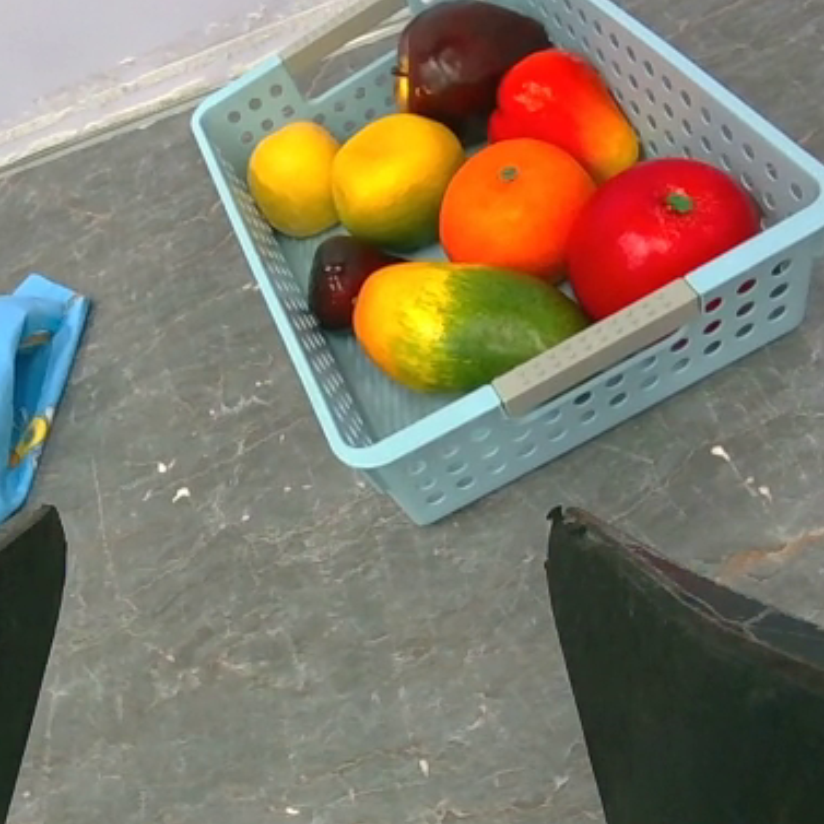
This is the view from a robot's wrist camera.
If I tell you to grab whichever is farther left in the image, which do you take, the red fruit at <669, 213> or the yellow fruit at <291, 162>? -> the yellow fruit
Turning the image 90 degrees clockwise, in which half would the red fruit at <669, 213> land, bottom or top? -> bottom
